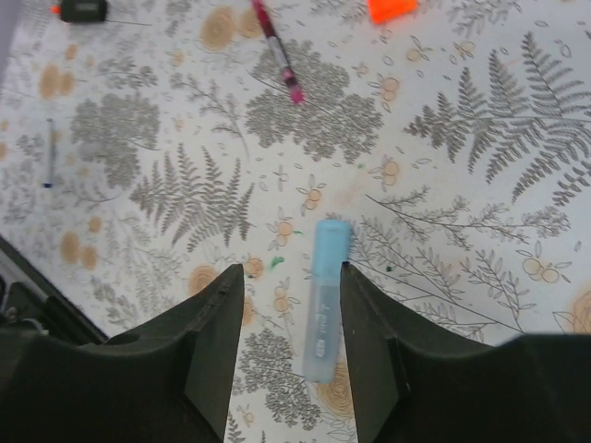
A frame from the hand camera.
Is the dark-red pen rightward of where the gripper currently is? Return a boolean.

False

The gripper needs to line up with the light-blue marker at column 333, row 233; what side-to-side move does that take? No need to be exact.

Right by 3 cm

